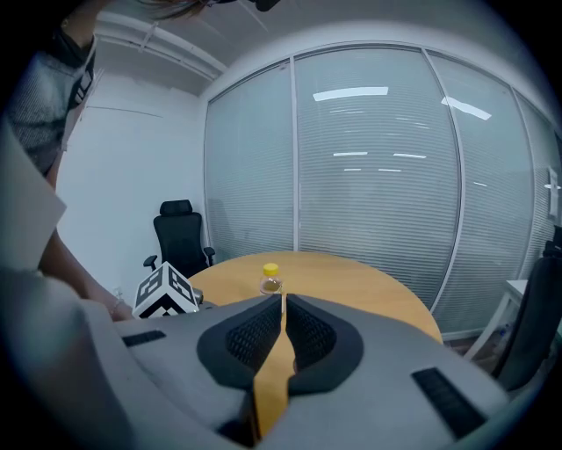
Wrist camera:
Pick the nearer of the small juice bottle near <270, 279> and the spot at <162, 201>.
small juice bottle near <270, 279>

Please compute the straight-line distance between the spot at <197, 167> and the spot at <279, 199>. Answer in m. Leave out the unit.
1.148

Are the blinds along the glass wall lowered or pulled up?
They are lowered.

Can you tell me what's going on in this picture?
A gripper faces a round wooden table with a small yellow-capped bottle on it, in an office room with glass partition walls, while a person's arm reaches in at the left.

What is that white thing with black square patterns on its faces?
It's a cube covered in black-and-white fiducial markers.

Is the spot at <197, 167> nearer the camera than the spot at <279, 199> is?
No.

